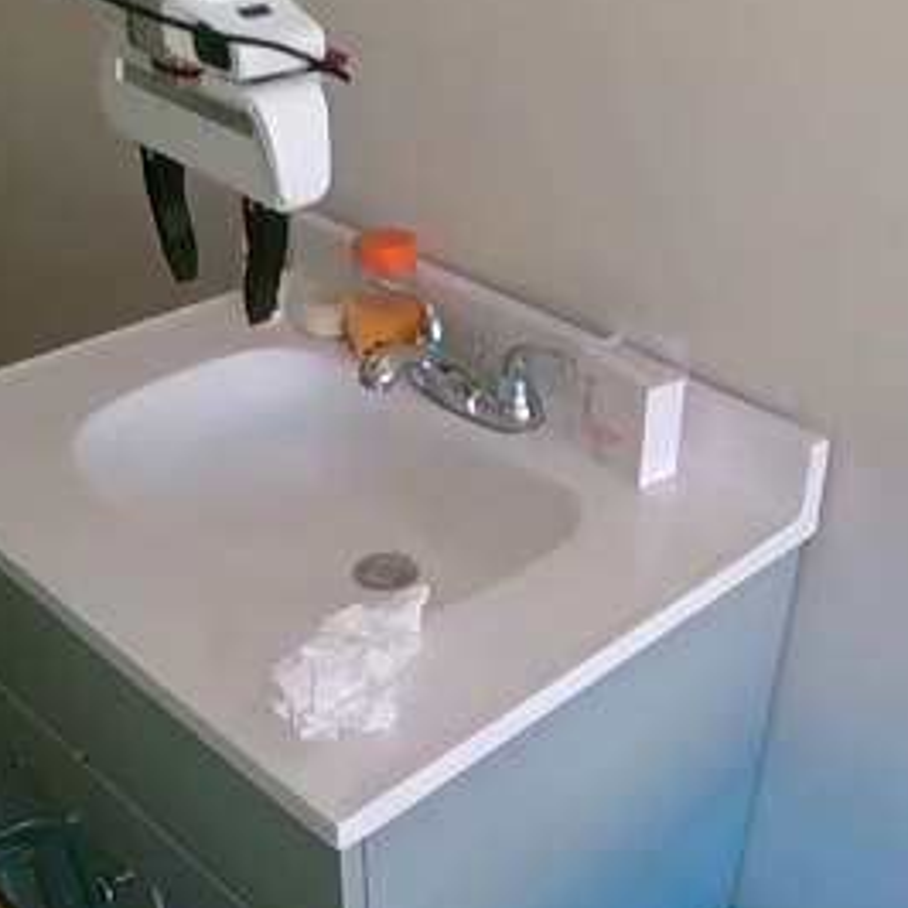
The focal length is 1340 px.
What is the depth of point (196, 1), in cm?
78.1
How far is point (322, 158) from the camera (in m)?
0.82
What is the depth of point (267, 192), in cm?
82.5
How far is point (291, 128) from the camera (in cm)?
79.9
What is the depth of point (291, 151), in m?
0.81
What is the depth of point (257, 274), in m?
0.89
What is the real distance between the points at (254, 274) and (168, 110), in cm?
11.4
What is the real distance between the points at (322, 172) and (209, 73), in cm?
8.5
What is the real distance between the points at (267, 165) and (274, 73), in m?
0.05
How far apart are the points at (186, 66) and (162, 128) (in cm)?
6.6
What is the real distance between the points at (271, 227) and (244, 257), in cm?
3.0
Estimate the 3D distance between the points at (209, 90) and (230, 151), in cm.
3.8
